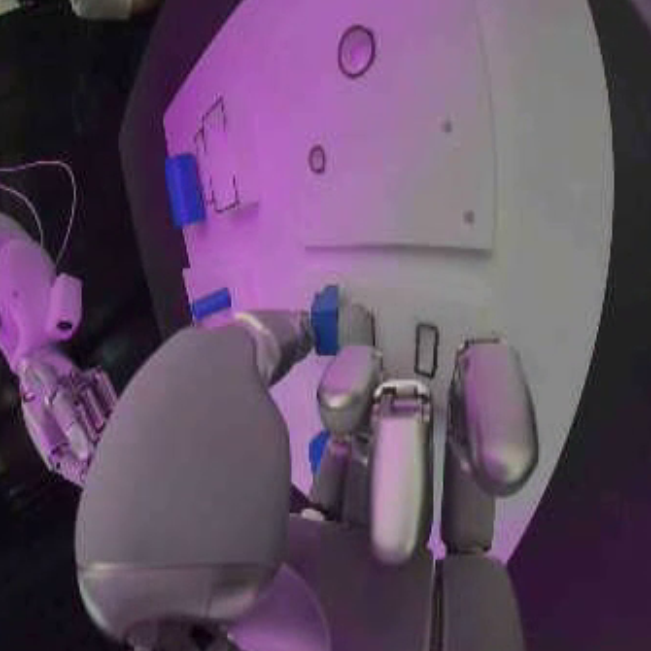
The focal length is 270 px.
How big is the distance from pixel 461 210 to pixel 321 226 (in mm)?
79

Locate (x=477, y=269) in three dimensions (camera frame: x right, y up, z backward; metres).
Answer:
(0.069, 0.022, -0.110)

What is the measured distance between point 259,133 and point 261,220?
2.06 inches

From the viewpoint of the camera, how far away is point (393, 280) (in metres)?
0.136

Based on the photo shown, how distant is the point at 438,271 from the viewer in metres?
0.121

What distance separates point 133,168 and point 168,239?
7.11 inches

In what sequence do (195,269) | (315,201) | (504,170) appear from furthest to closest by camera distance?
(195,269), (315,201), (504,170)

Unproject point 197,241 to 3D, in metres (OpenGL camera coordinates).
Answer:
(-0.140, 0.078, -0.267)

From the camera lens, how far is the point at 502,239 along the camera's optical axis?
3.92 inches

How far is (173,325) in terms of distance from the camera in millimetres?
417

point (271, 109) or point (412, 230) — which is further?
point (271, 109)

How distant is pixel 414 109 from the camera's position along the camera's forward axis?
103mm

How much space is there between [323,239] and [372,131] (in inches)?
2.25

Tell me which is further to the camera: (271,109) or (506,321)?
(271,109)

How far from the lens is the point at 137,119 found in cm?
31.7

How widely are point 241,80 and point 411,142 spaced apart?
140 millimetres

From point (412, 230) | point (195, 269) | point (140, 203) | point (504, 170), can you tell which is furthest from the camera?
point (140, 203)

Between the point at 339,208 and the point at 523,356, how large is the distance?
0.369 feet

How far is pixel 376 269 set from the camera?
142mm

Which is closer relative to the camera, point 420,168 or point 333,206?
point 420,168

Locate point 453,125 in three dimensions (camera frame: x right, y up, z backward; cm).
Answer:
(5.6, 6.9, -9.5)

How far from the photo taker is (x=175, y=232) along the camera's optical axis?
309mm

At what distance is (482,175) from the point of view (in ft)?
0.310
